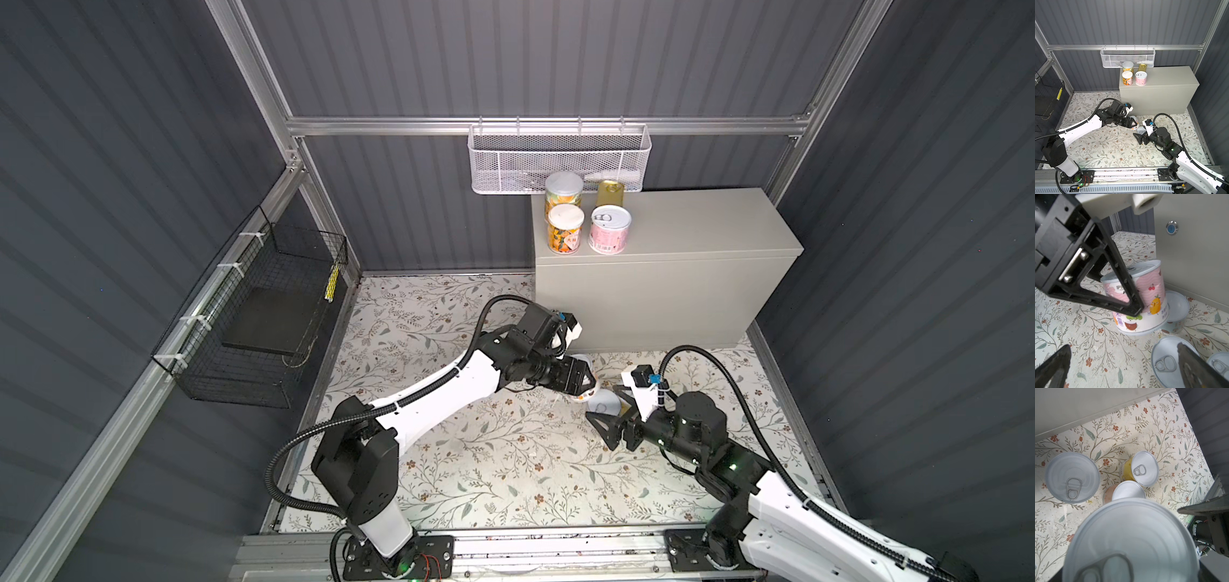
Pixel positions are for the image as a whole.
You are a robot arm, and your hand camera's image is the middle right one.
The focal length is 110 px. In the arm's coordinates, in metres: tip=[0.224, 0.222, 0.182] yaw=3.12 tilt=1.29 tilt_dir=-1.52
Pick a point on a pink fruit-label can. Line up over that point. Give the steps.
Pink fruit-label can: at (1150, 294)
Spot straight below the gripper: (1144, 384)
Gap right in the image: about 0.031 m
Gap up in the image: about 0.041 m
Image right, in the arm's axes = (cos(yaw), sin(yaw)) = (cos(3.12), sin(3.12)) = (-1.000, 0.022)
Image up, in the arm's axes = (-sin(yaw), cos(yaw)) = (-0.022, -1.000)
Move = gap right * image right + gap up * image up = 0.031 * (-1.000, 0.022) + 0.041 * (-0.022, -1.000) = (-0.032, -0.040) m
Goal = tip + move = (0.224, 0.222) + (-0.032, -0.040) = (0.192, 0.182) m
Distance to move = sqrt((-0.032)^2 + (-0.040)^2) = 0.051 m
Lined up before moving (within 0.02 m)? 0.051 >= 0.02, so no
